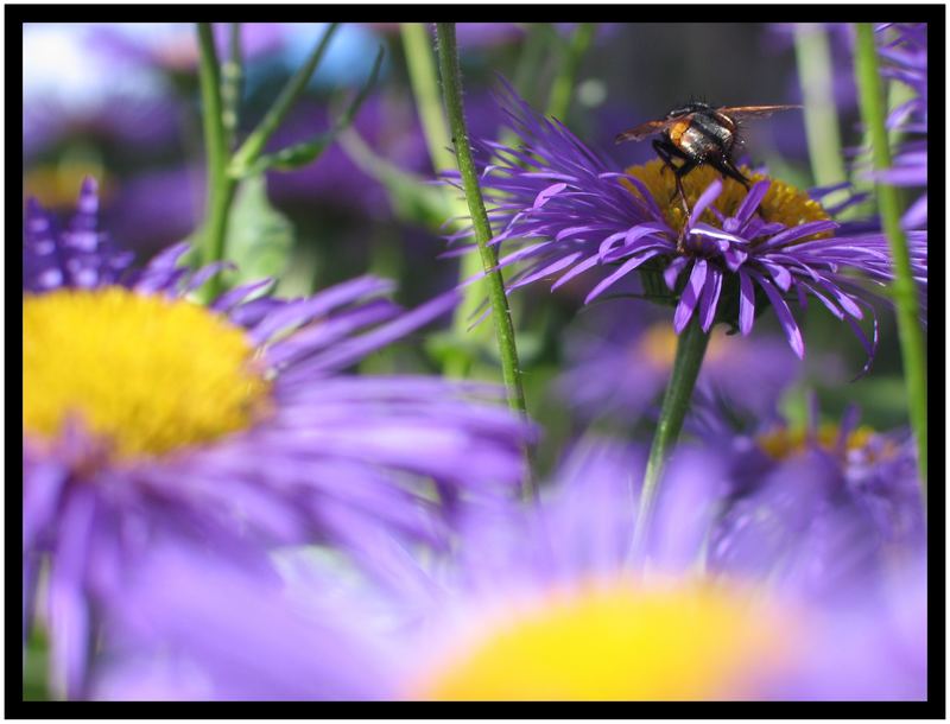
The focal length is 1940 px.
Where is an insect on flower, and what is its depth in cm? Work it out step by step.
Position in the image: (698, 138)
Endpoints: (618, 143), (798, 107)
Apparent size = √((798 - 618)² + (143 - 107)²) = 184 px
Actual size ≈ 1.5 cm
Distance from the camera = focal length · actual size / apparent size = 1940 · 1.5 / 184 = 15.8 cm
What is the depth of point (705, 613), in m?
0.119
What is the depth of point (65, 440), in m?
0.128
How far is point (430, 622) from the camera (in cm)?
12.4
